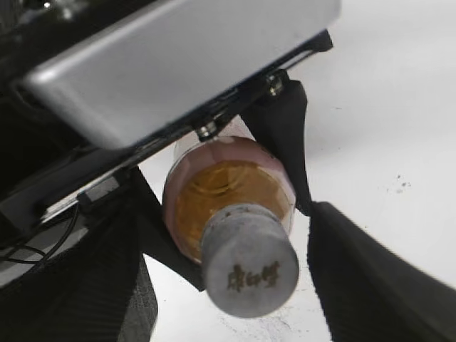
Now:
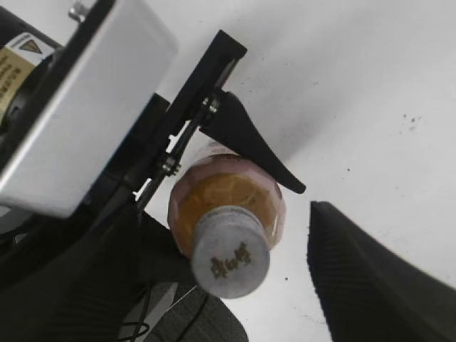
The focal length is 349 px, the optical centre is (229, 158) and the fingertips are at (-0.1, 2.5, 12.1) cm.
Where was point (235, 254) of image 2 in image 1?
[262, 270]
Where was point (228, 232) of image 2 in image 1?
[267, 243]
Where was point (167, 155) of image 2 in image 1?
[210, 119]
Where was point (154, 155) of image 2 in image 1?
[202, 114]
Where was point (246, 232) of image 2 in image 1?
[287, 252]
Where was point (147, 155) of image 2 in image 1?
[200, 112]
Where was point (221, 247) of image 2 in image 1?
[252, 257]
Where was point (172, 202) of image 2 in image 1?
[182, 170]
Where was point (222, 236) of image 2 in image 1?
[259, 245]
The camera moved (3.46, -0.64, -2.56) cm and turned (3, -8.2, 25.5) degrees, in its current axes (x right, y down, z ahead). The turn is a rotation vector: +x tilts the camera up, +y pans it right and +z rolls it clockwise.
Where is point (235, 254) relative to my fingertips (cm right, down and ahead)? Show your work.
Match in image 1: (262, 270)
Lens distortion: small
Without the rotation = (262, 270) rotated by (-3, 8.2, -25.5) degrees = (365, 256)
Parallax in x = 365 - 235 = 130 px
Pixels from centre = 365 - 229 = 136 px
Depth = (focal length × move right - pixels from centre × move ahead) / parallax = (349 × 3.46 - 136 × (-2.56)) / 130 = (1207.54 - (-348.16)) / 130 = 1555.7 / 130 = 12.0 cm
Right of the camera = (x - centre x) × depth / focal length = (235 - 229) × 12.0 / 349 = 0.2 cm
Down from the camera = (y - centre y) × depth / focal length = (254 - 158) × 12.0 / 349 = 3.3 cm
Offset = (right, down, depth) - fingertips = (0.2, 3.3, 12.0) - (-0.1, 2.5, 12.1) = (0.3, 0.8, -0.1) cm
Would the fingertips close on that exact spot? yes
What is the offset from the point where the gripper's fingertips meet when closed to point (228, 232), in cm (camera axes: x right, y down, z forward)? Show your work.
Match in image 1: (267, 243)
Lens distortion: small
Without the rotation = (267, 243) rotated by (-3, 8.2, -25.5) degrees = (357, 228)
Parallax in x = 357 - 228 = 129 px
Pixels from centre = 357 - 229 = 128 px
Depth = (focal length × move right - pixels from centre × move ahead) / parallax = (349 × 3.46 - 128 × (-2.56)) / 129 = (1207.54 - (-327.68)) / 129 = 1535.22 / 129 = 11.9 cm
Right of the camera = (x - centre x) × depth / focal length = (228 - 229) × 11.9 / 349 = 0.0 cm
Down from the camera = (y - centre y) × depth / focal length = (232 - 158) × 11.9 / 349 = 2.5 cm
Offset = (right, down, depth) - fingertips = (0.0, 2.5, 11.9) - (-0.1, 2.5, 12.1) = (0.1, 0.0, -0.2) cm
Would the fingertips close on that exact spot? yes
